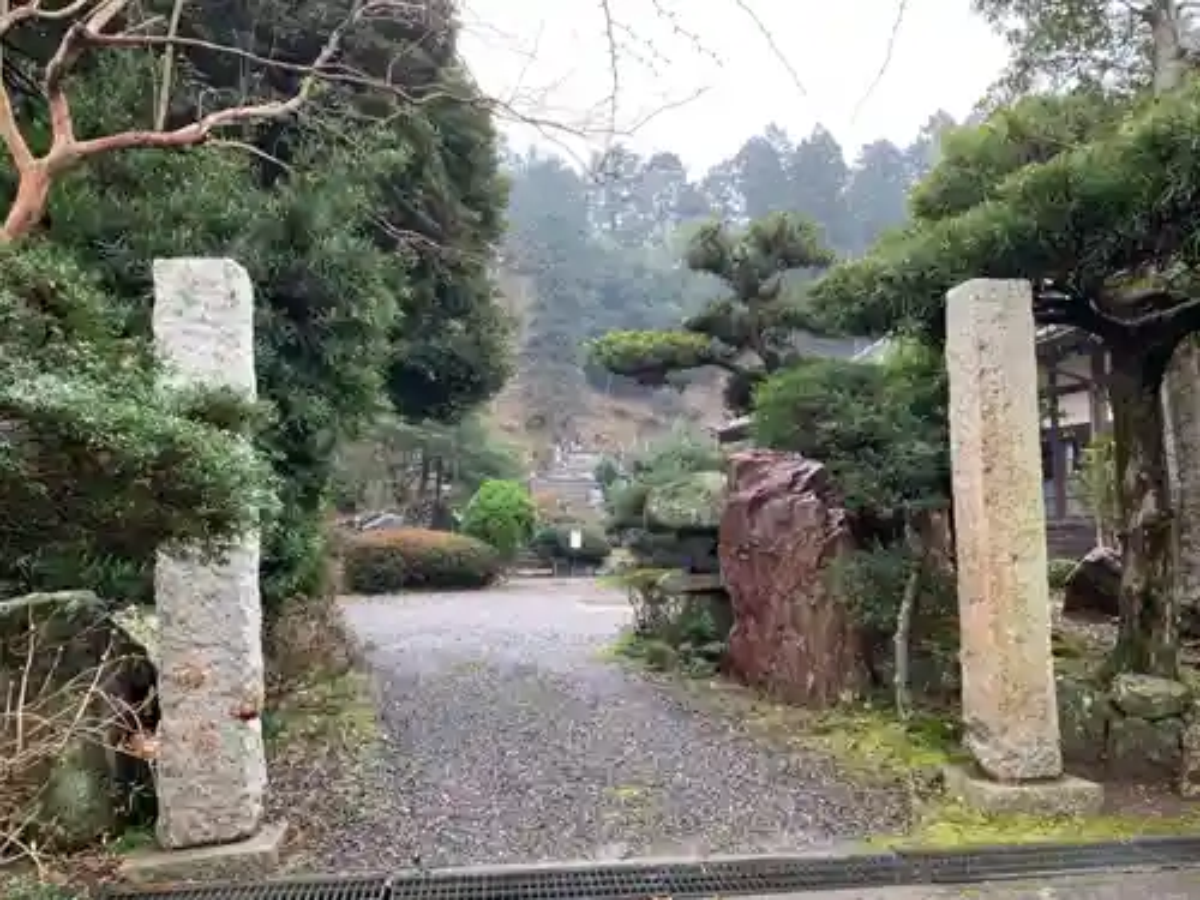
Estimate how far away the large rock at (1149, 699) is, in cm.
368.9
